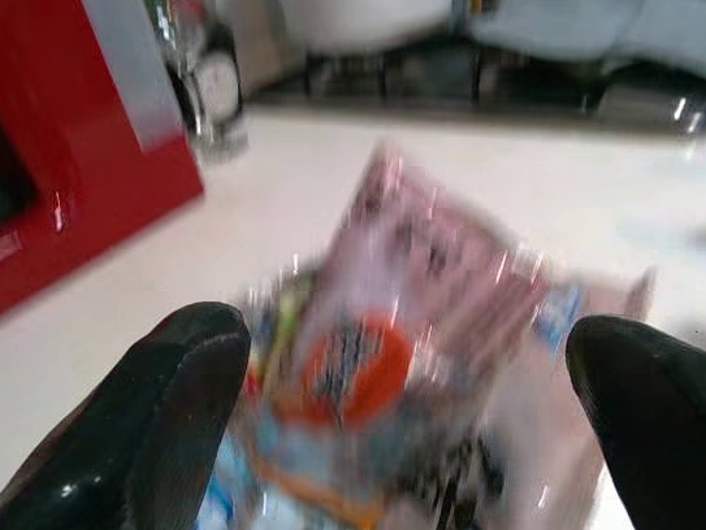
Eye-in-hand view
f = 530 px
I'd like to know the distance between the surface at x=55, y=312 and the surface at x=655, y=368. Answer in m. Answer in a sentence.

The estimated distance from the surface at x=655, y=368 to the surface at x=55, y=312 is 0.303 meters.

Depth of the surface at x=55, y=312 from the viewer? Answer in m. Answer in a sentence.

The camera's distance to the surface at x=55, y=312 comes out to 0.294 meters.

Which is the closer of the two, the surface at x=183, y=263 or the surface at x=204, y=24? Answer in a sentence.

Out of the surface at x=183, y=263 and the surface at x=204, y=24, closest to the camera is the surface at x=183, y=263.

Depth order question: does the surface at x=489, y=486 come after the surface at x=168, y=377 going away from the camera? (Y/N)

Y

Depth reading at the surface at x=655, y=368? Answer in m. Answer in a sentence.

The surface at x=655, y=368 has a depth from the camera of 0.073 meters.

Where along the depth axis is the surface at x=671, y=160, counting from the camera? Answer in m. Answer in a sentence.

Measured from the camera, the surface at x=671, y=160 is 0.302 meters away.

